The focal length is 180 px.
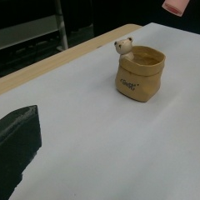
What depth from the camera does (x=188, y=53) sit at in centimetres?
47.8

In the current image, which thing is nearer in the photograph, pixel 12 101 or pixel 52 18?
pixel 12 101

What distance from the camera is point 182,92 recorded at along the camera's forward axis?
0.350m

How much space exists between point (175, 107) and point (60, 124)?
0.203m

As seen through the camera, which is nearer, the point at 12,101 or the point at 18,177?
the point at 18,177

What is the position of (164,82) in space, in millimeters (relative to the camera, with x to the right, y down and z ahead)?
(139, -38, 378)

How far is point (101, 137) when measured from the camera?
0.275 meters

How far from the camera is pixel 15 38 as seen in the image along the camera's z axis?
1655 millimetres

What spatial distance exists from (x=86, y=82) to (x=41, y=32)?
164.8 centimetres

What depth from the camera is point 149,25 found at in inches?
25.79

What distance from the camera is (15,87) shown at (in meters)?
0.380

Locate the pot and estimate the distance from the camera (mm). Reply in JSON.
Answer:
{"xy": [140, 77], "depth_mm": 294}

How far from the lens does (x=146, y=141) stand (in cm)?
26.5

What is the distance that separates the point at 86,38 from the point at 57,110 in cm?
221.4

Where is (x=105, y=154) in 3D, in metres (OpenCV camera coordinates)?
(0.008, 0.076, 0.252)

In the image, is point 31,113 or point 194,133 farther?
point 194,133

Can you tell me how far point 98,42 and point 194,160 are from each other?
47.2 centimetres

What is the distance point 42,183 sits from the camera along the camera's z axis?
0.225 metres
